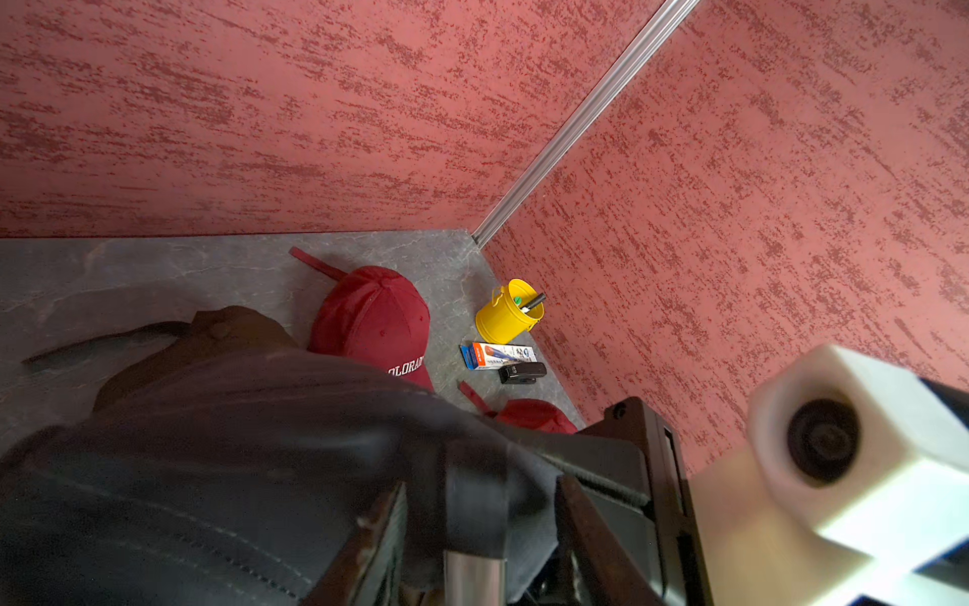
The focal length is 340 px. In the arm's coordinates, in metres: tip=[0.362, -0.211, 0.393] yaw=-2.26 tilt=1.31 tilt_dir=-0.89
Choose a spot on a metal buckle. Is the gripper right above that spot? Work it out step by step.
Metal buckle: pixel (475, 577)
Where the gripper would land: (481, 493)
Gap right in the picture: about 0.004 m
Gap up in the picture: about -0.016 m
Picture right, in the arm's axes = (cos(yaw), sin(yaw)) = (cos(-2.26), sin(-2.26)) = (-0.636, -0.772)
Picture up, in the arm's axes = (-sin(yaw), cos(yaw)) = (0.772, -0.636)
Move = gap right * picture right + gap up * picture up = 0.004 * (-0.636, -0.772) + (-0.016) * (0.772, -0.636) = (-0.015, 0.007) m
Goal = tip + move = (0.362, -0.211) + (-0.015, 0.007) = (0.347, -0.204) m
Length of the move = sqrt((-0.015)^2 + 0.007^2) = 0.017 m
Lined up (within 0.02 m)? 0.017 < 0.02, so yes
